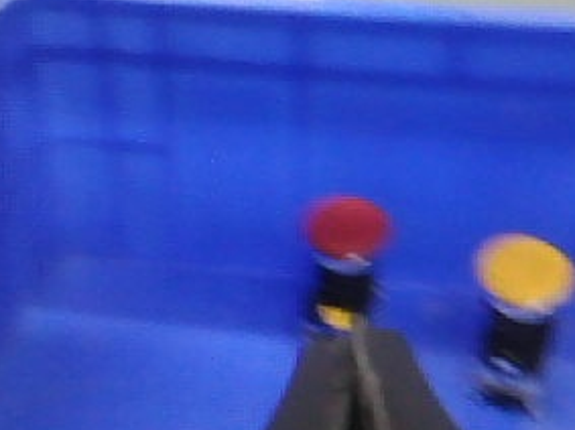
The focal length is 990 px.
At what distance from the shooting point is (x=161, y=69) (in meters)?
0.45

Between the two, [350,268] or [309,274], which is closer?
[350,268]

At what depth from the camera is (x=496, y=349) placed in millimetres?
415

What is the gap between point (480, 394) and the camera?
0.43m

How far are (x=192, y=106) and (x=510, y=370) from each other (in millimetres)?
182

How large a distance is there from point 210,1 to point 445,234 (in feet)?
0.50

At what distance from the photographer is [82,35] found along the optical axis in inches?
17.47

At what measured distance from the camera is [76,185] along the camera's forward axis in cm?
49.3

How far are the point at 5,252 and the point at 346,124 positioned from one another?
0.17 meters

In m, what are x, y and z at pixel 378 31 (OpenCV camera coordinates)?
(0.038, -0.077, 0.410)

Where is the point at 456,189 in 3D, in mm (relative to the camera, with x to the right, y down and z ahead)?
(77, -11, 449)

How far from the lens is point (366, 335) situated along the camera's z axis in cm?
11.5

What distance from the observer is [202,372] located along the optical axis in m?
0.46

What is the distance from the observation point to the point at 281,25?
41.8 cm

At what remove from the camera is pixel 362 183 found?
0.46 m

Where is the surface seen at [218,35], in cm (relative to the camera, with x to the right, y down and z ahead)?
(-3.0, -7.8, 42.8)

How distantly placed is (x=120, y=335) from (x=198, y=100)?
0.386 ft

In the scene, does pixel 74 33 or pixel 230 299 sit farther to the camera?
pixel 230 299

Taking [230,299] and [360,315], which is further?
[230,299]

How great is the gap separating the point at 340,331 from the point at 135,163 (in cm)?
12.9

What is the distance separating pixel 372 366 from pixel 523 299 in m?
0.30
